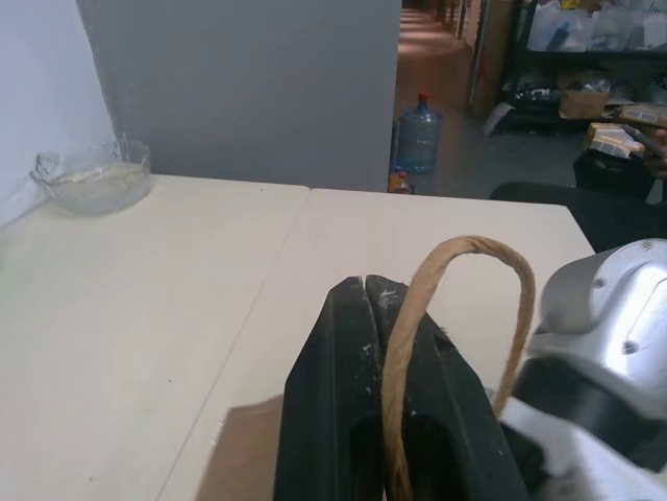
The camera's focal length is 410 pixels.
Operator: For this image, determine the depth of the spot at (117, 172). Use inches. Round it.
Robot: 26
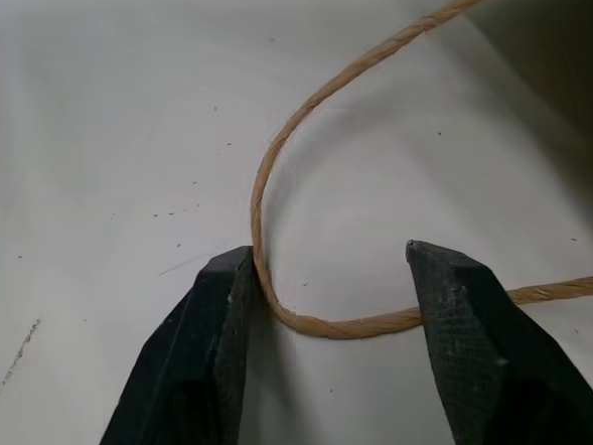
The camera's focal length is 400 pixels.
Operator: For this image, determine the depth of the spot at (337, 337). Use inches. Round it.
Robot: 4
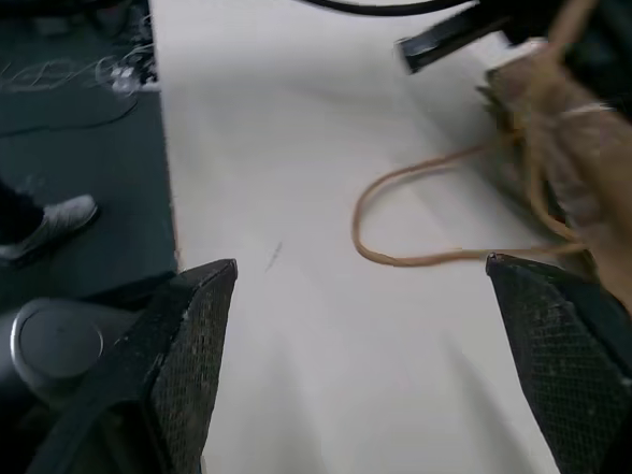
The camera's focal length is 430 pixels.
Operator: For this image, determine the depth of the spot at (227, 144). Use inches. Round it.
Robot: 10
